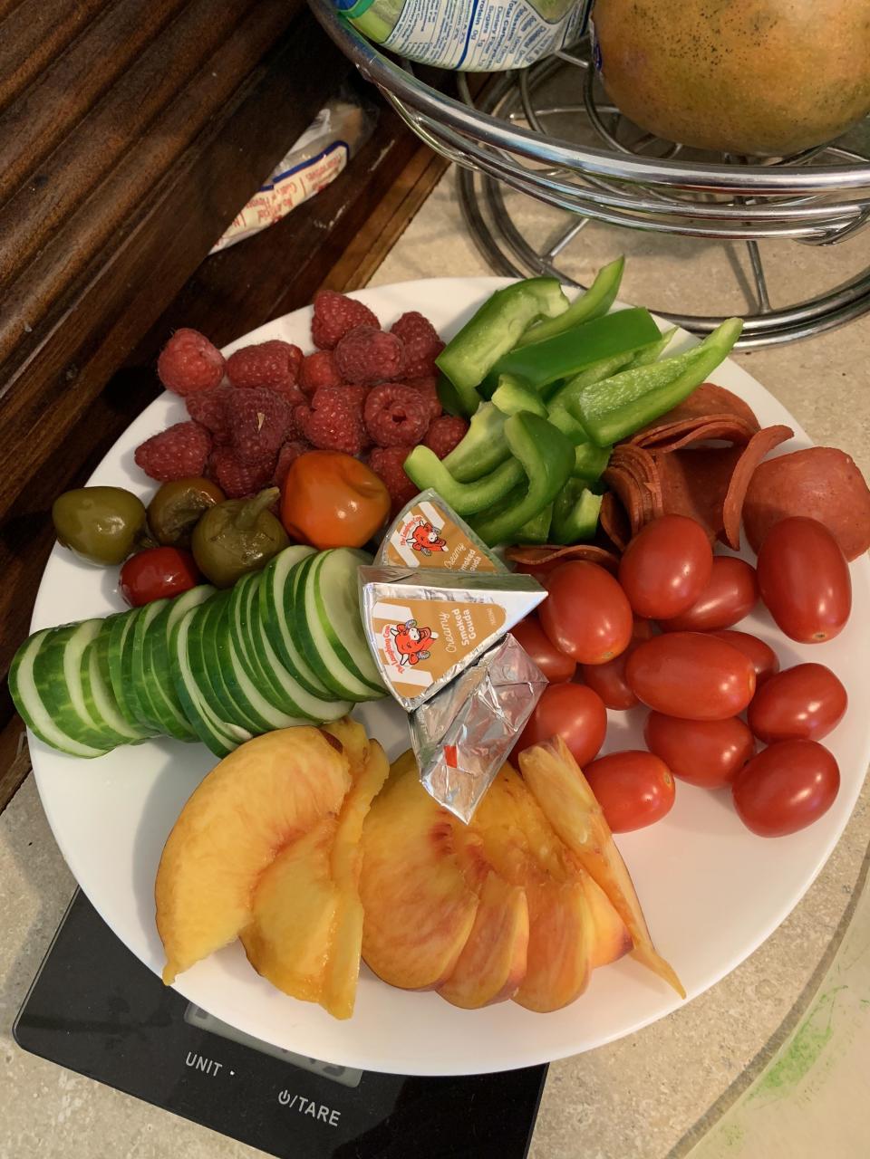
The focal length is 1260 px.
What does the pile of raspberry @ column 303, row 401 measure across?
A. 10 cm
B. 28 cm
C. 17 cm
D. 46 cm

A

Is the cherry tomato @ column 691, row 675's width under 5.2 cm?
A. No
B. Yes

B

Please tell me how long the cucumber slice @ column 193, row 691 is.
A. 4 cm
B. 6 cm

A

How long would the cherry tomato @ column 691, row 675 be if I held it up to a ruler?
A. 4 cm
B. 2 cm

A

how long the sliced peach @ column 351, row 881 is?
A. 3 cm
B. 5 cm
C. 8 cm
D. 2 cm

C

